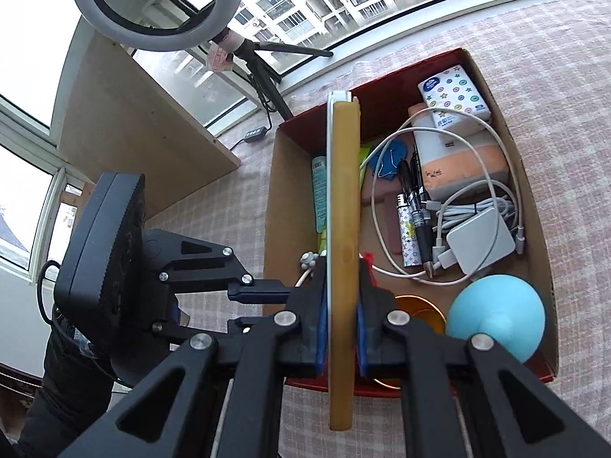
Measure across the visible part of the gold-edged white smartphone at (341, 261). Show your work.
Real size ≈ 1.0 cm
Endpoints: (327, 261), (358, 261)
Size in the image = 358 − 327 = 31 px
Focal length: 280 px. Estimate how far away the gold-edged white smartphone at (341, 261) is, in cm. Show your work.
Depth = focal length × real size ÷ size in the image = 280 × 1.0 ÷ 31 = 9.0 cm
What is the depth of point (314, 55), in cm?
45.0
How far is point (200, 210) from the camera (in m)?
0.563
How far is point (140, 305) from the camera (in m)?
0.135
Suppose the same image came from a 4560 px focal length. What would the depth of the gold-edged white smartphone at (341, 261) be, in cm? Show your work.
Depth = focal length × real size ÷ size in the image = 4560 × 1.0 ÷ 31 = 147.1 cm
